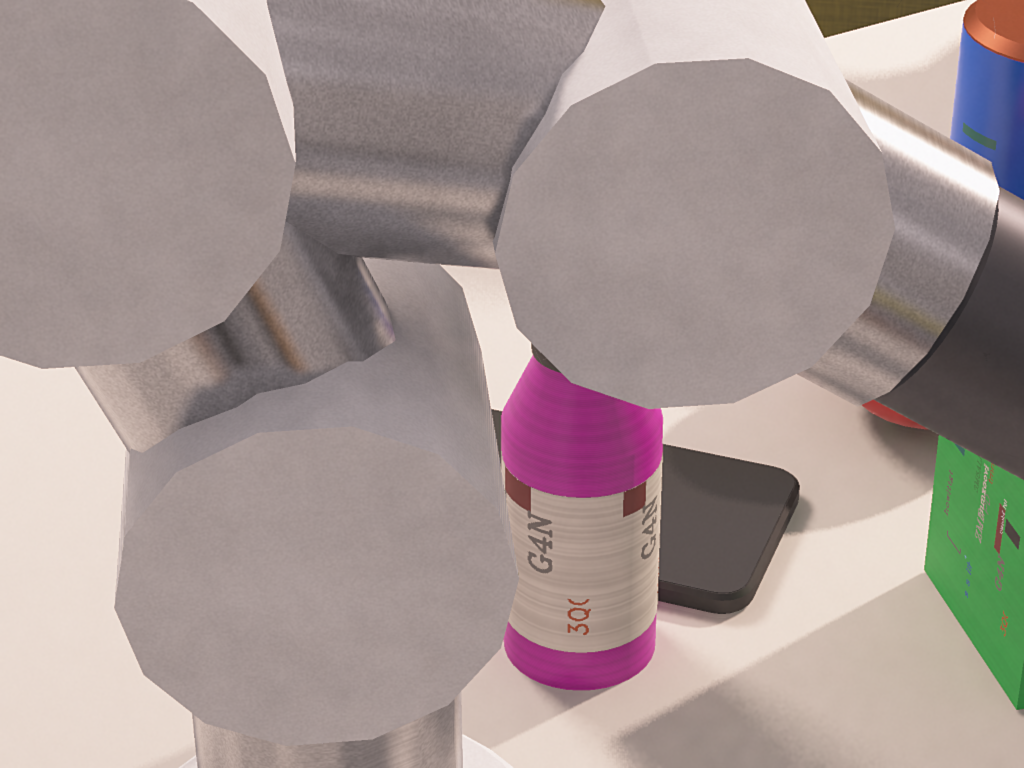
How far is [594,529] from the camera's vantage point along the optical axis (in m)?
0.674

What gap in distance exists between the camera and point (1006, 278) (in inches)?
20.79

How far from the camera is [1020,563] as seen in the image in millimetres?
679

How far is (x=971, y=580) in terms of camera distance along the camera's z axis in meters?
0.717

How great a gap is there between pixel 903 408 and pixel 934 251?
0.150 ft

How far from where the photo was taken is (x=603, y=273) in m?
0.501

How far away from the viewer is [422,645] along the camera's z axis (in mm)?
510

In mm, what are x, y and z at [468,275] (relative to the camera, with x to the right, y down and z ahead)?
(-17, -43, 919)

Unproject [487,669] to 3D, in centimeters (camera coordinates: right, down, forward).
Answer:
(-0.8, 8.8, 71.6)

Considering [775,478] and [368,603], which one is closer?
[368,603]

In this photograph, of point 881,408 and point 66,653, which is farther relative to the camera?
point 881,408

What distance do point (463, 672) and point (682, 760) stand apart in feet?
0.597

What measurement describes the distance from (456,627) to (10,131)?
0.149 meters

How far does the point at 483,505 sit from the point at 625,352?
5.0cm

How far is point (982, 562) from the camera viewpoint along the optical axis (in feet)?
2.318

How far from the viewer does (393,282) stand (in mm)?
537

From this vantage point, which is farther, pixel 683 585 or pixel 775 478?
pixel 775 478
